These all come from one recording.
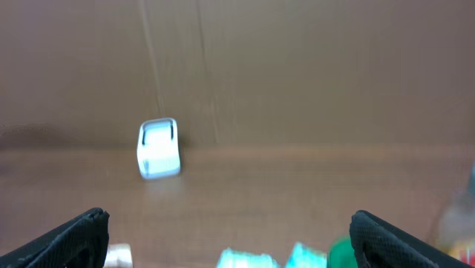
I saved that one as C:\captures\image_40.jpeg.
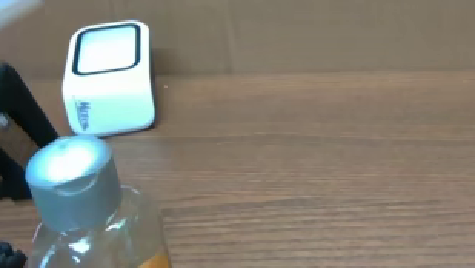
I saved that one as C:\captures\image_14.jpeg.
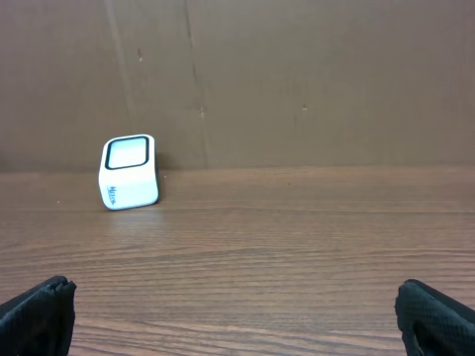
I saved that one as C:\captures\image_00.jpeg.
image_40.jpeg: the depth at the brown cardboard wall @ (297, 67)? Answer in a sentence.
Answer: From the lens, the brown cardboard wall @ (297, 67) is about 55.8 cm away.
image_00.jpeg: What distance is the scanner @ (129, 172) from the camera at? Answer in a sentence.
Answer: Relative to the camera, the scanner @ (129, 172) sits at a depth of 51.9 cm.
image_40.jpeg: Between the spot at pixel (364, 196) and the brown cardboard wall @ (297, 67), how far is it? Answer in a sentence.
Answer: In the real scene, the brown cardboard wall @ (297, 67) and the spot at pixel (364, 196) are separated by 31.0 cm, point to point.
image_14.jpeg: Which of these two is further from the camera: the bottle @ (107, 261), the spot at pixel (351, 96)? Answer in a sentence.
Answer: Of the bottle @ (107, 261) and the spot at pixel (351, 96), the more remote from the camera is the spot at pixel (351, 96).
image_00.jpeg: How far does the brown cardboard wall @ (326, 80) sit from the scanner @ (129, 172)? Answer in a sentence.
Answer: In the real scene, the scanner @ (129, 172) and the brown cardboard wall @ (326, 80) are separated by 36.8 cm, point to point.
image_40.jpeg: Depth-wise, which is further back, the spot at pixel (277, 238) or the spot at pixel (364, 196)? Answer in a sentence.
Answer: Between the spot at pixel (277, 238) and the spot at pixel (364, 196), the object deeper in the scene is the spot at pixel (364, 196).
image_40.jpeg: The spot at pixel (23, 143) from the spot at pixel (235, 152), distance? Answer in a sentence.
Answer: The Euclidean distance from the spot at pixel (23, 143) to the spot at pixel (235, 152) measures 73.9 cm.
